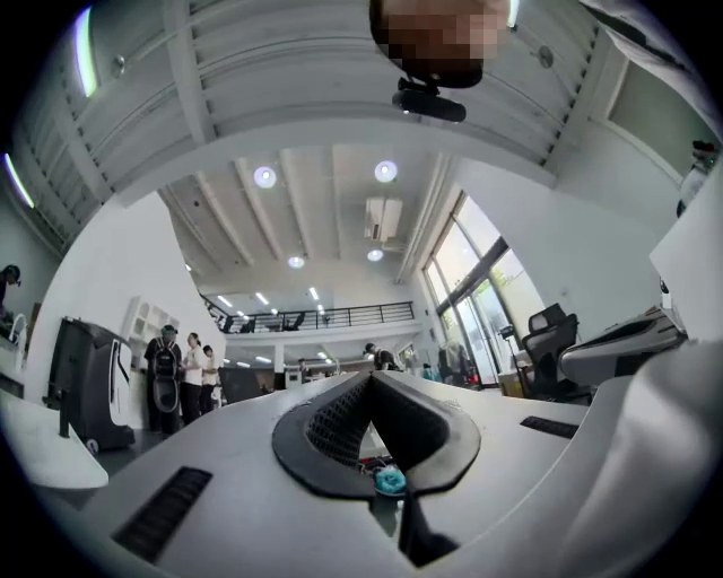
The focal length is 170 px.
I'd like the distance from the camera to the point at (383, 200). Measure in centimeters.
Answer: Maybe 430.1 cm.
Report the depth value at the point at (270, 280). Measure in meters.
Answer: About 6.481 m from the camera.
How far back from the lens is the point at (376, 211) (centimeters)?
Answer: The depth is 457.9 cm.
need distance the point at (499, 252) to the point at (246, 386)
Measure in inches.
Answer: Around 161.4 in, point to point.
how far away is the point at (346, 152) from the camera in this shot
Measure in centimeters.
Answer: About 368.2 cm.
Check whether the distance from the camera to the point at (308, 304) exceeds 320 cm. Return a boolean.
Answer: True
